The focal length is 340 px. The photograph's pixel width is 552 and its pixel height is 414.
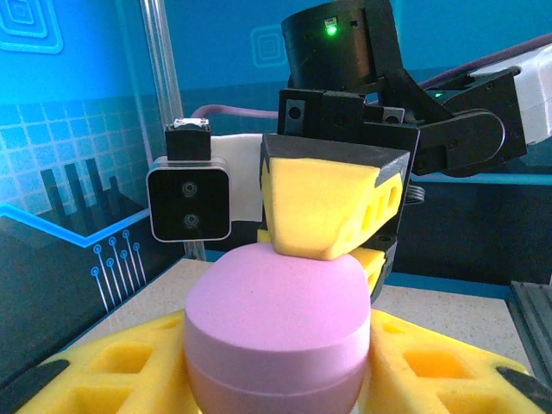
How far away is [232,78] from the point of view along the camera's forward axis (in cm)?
72.0

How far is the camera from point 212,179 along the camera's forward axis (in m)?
0.171

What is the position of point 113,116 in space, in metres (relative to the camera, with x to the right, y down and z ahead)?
(-0.325, -0.181, 0.667)

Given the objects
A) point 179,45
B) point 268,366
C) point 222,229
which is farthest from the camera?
point 179,45

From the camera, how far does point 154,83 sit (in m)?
0.761

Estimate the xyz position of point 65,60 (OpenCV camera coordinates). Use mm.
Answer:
(-362, -251, 573)

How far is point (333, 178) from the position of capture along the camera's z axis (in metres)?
0.099

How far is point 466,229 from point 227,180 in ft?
2.017

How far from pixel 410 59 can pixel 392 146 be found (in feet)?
1.759

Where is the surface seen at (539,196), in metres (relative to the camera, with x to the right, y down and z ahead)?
(0.459, -0.018, 0.578)

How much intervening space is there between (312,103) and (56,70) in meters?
0.588

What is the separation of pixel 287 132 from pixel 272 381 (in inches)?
4.97

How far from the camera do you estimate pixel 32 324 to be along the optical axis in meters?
0.543

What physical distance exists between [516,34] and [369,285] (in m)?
0.598

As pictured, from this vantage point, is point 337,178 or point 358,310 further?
point 337,178

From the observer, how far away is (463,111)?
220 mm

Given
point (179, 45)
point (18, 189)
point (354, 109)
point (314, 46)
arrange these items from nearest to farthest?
1. point (354, 109)
2. point (314, 46)
3. point (18, 189)
4. point (179, 45)

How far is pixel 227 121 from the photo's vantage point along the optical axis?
0.761 metres

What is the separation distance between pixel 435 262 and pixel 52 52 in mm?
804

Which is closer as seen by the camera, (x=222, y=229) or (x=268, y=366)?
(x=268, y=366)

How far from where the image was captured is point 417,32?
570 mm

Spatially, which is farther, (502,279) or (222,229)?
(502,279)

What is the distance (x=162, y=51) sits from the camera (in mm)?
729
